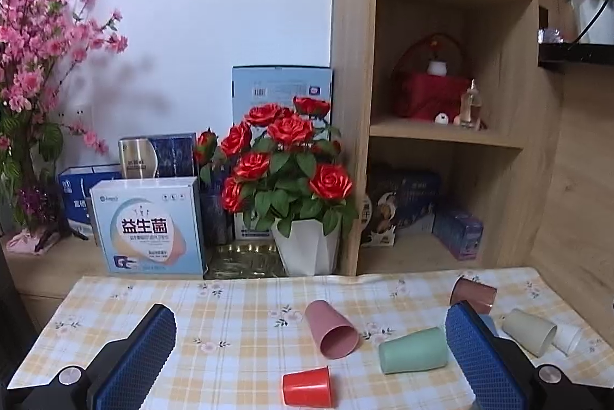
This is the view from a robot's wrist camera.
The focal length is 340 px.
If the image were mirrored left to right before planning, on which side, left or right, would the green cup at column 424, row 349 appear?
left

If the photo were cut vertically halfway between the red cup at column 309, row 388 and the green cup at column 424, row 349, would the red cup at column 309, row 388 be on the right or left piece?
left

